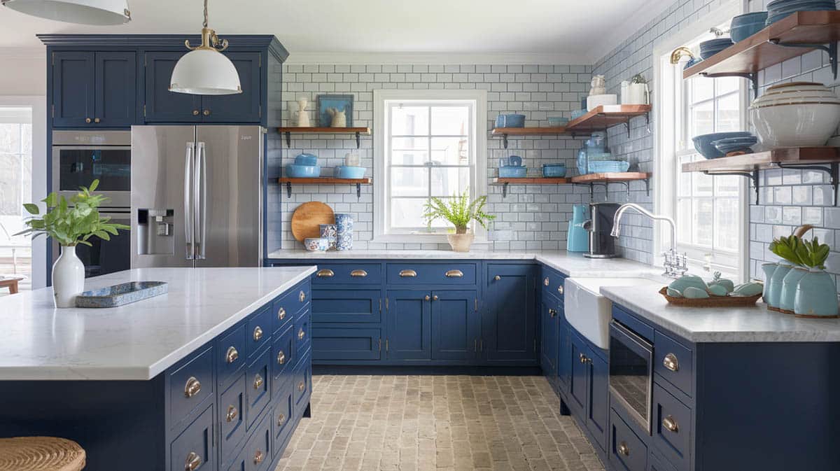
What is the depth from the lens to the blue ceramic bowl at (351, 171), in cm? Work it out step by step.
Edges: (336, 171), (365, 173)
Real size parallel to the image plane ≈ 25.2 cm
Size in the image = √((365 - 336)² + (173 - 171)²) = 29 px
Focal length ≈ 630 px
Distance from the camera = focal length · real size / size in the image = 630 · 25.2 / 29 = 547.4 cm
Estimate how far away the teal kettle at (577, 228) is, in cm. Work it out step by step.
Edges: (578, 204), (577, 253)
Real size parallel to the image plane ≈ 40.0 cm
Size in the image = √((578 - 577)² + (253 - 204)²) = 49 px
Distance from the camera = focal length · real size / size in the image = 630 · 40.0 / 49 = 514.3 cm
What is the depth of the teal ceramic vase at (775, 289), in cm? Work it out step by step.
Edges: (784, 262), (769, 308)
Real size parallel to the image plane ≈ 17.8 cm
Size in the image = √((784 - 769)² + (308 - 262)²) = 48 px
Distance from the camera = focal length · real size / size in the image = 630 · 17.8 / 48 = 233.6 cm
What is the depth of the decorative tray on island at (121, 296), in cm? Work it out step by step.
Edges: (74, 306), (168, 284)
Real size parallel to the image plane ≈ 39.1 cm
Size in the image = √((168 - 74)² + (306 - 284)²) = 97 px
Distance from the camera = focal length · real size / size in the image = 630 · 39.1 / 97 = 253.9 cm
